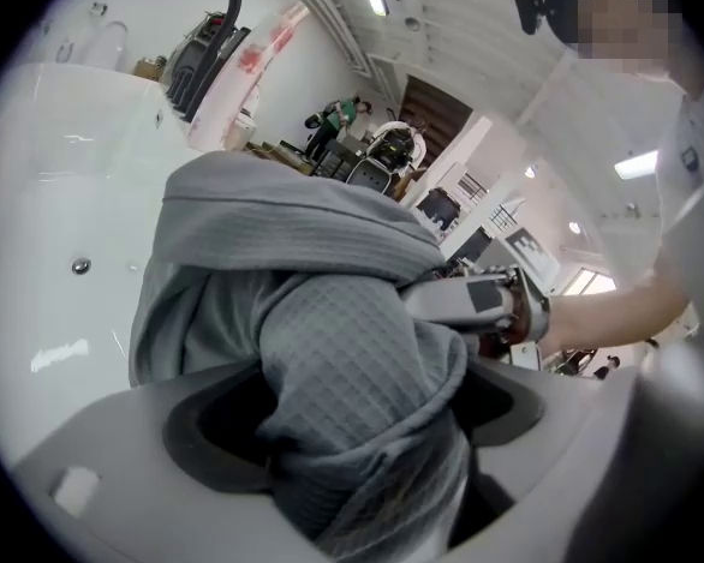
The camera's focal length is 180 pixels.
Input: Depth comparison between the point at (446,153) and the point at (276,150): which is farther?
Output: the point at (276,150)
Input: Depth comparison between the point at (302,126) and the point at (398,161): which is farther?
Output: the point at (302,126)
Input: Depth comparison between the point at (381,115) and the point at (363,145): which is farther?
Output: the point at (381,115)
